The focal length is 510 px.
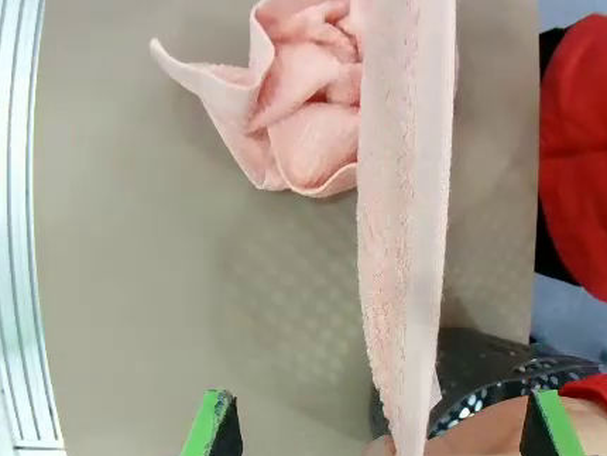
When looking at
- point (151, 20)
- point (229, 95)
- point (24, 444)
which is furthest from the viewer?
point (24, 444)

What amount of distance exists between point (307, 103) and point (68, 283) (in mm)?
316

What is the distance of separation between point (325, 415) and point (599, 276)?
0.40 metres

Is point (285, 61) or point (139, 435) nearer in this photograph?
point (285, 61)

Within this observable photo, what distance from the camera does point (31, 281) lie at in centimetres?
64.4

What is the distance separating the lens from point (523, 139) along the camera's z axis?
0.60m

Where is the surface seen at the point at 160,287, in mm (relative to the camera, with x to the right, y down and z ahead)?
(-156, 62, 538)

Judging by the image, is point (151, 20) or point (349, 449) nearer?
point (151, 20)

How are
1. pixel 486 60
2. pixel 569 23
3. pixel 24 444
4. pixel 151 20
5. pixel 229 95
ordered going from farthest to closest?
pixel 569 23, pixel 24 444, pixel 486 60, pixel 151 20, pixel 229 95

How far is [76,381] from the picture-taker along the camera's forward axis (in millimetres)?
529

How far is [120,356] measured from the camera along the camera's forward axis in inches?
21.10

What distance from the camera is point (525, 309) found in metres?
0.62

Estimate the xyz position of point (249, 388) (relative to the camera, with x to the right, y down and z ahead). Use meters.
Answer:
(-0.065, 0.182, 0.565)

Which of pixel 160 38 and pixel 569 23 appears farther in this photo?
pixel 569 23

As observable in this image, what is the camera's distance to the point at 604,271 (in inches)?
22.77

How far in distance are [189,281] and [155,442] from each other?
0.20 m

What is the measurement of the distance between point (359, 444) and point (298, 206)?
11.86 inches

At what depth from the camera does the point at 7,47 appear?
61.2 centimetres

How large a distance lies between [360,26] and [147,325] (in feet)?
1.25

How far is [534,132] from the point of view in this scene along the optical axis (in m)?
0.60

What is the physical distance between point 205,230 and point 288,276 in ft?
0.34

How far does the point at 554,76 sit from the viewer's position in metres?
0.61

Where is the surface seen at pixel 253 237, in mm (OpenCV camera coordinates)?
(-54, 10, 552)
